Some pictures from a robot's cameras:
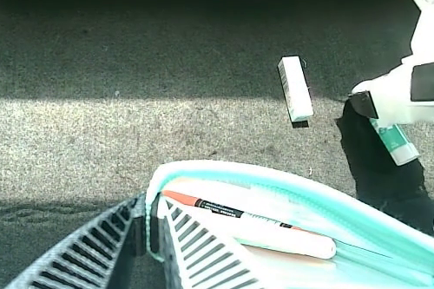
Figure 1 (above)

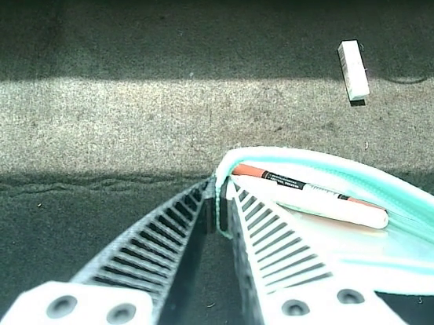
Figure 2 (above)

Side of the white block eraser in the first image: right.
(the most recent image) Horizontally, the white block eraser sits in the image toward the right.
